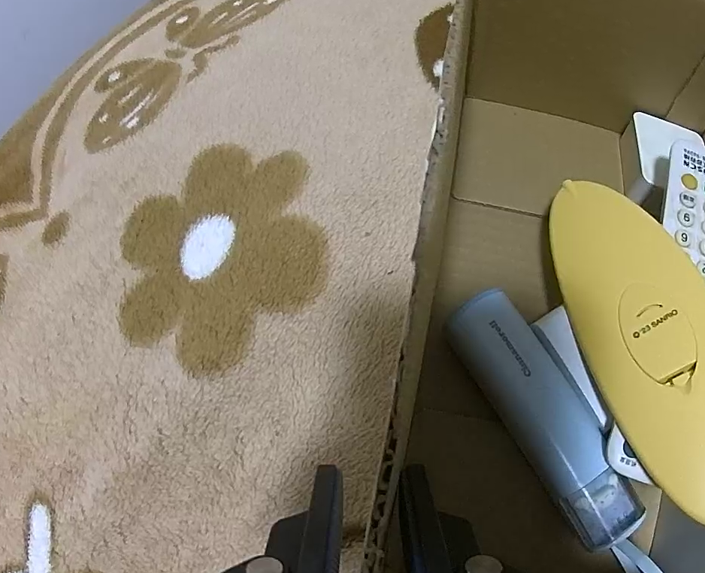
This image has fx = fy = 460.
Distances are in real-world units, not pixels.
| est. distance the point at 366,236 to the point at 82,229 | 16.8 cm |
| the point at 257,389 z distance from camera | 18.7 cm |
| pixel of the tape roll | no tape roll in this image |
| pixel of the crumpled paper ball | can't see any crumpled paper ball |
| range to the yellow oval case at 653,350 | 12.7 cm |
